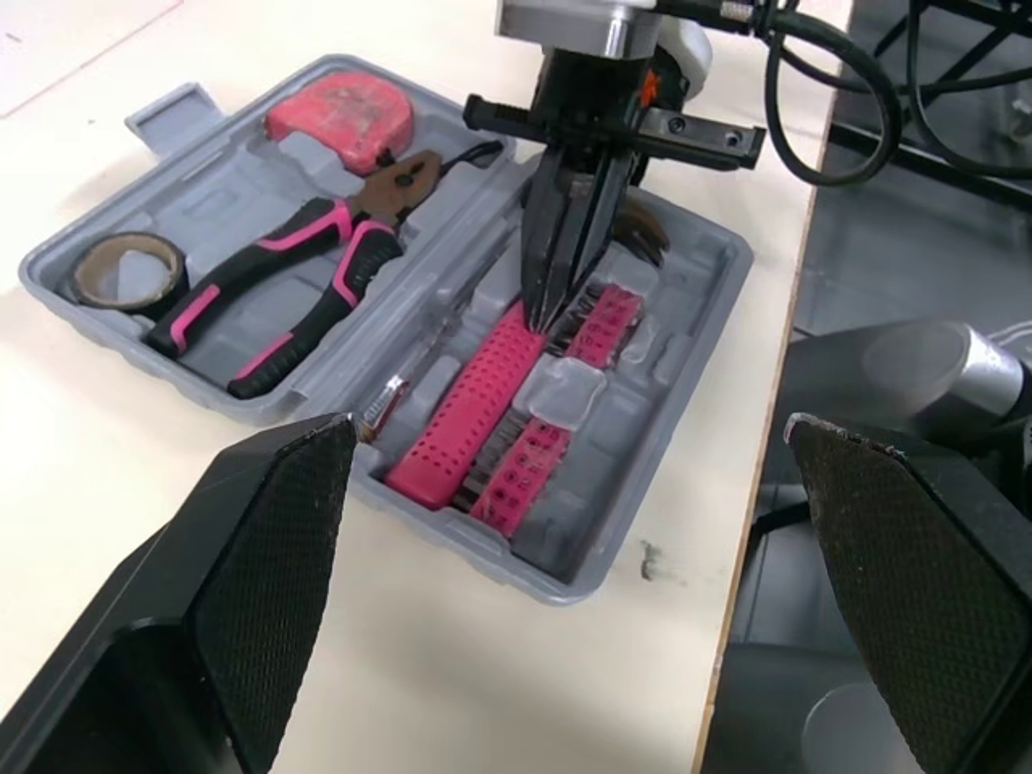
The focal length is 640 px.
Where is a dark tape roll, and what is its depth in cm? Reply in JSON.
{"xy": [102, 257], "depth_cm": 25.6}
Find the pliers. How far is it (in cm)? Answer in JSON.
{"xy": [363, 218], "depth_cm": 28.6}
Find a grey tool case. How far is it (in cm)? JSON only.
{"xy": [228, 184], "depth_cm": 28.8}
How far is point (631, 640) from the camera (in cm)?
21.8
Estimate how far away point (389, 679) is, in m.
0.199
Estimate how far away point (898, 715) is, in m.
0.074
